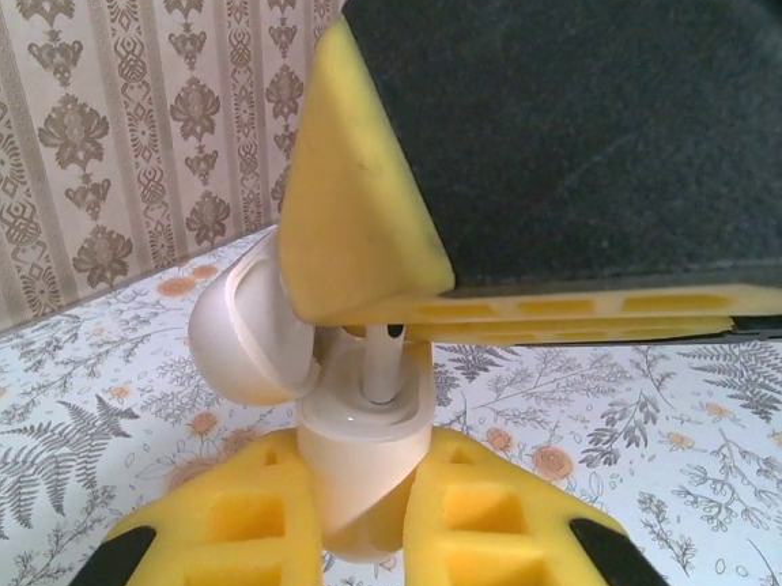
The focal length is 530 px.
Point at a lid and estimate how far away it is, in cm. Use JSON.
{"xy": [252, 348], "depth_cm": 7.0}
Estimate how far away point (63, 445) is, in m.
0.376
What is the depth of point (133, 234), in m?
0.602
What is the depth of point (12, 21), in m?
0.449
